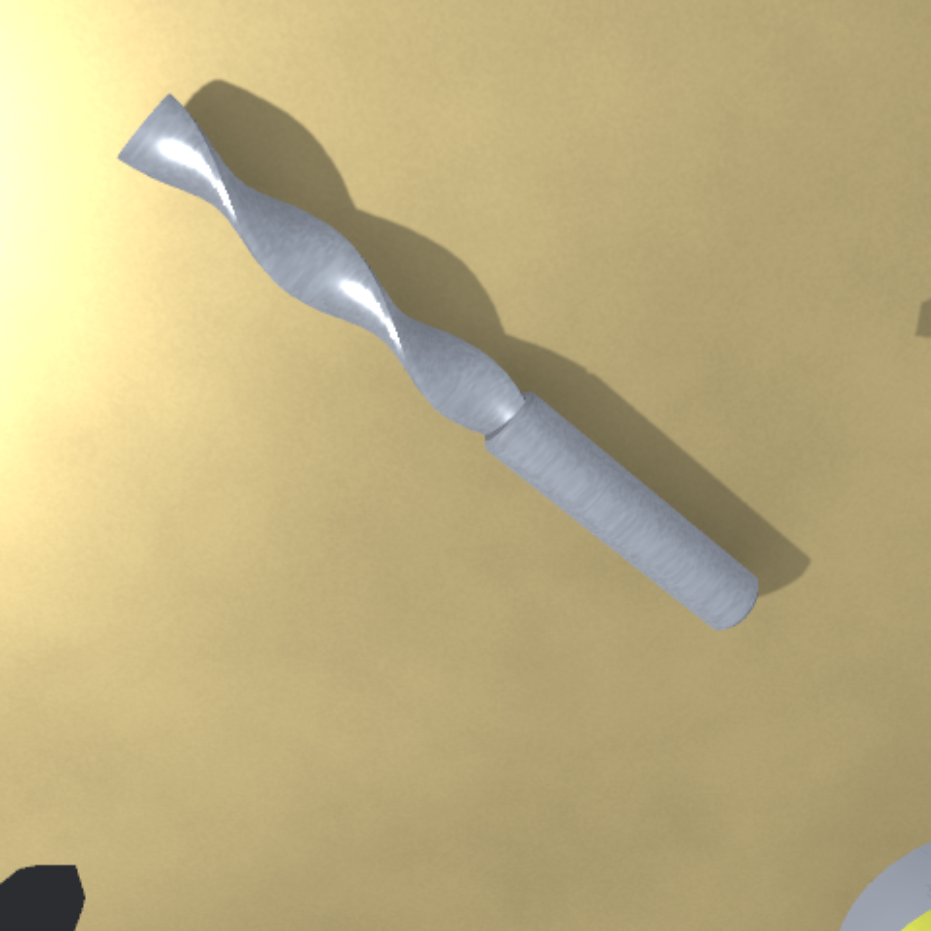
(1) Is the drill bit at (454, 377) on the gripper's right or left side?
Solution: left
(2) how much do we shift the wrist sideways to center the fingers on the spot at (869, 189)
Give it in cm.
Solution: right by 4 centimetres
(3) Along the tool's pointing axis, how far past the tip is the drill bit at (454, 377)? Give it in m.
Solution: about 0.09 metres
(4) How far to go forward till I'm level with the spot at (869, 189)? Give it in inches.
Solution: about 4 inches
